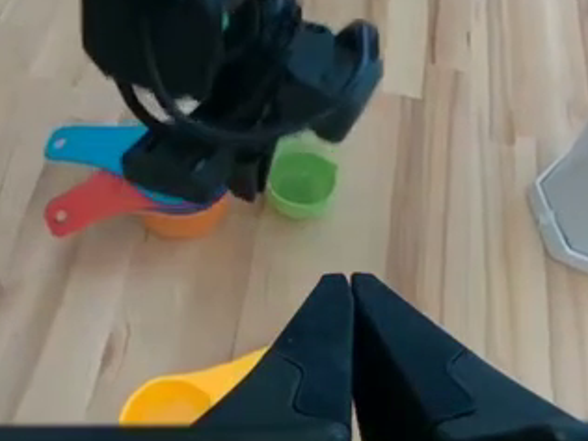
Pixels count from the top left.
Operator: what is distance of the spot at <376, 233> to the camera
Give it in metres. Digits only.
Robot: 0.526
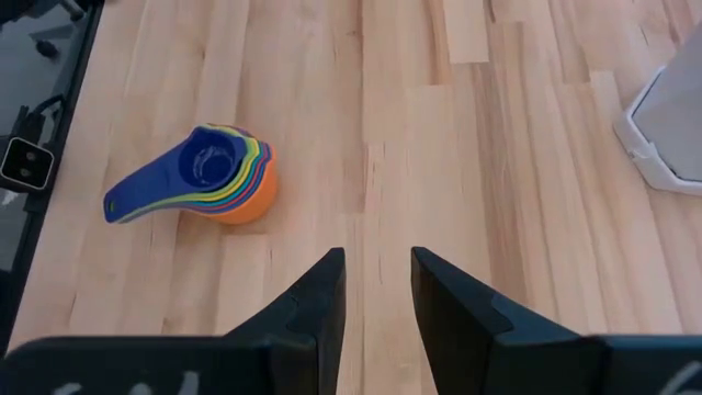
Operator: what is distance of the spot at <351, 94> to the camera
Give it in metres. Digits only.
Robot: 0.379
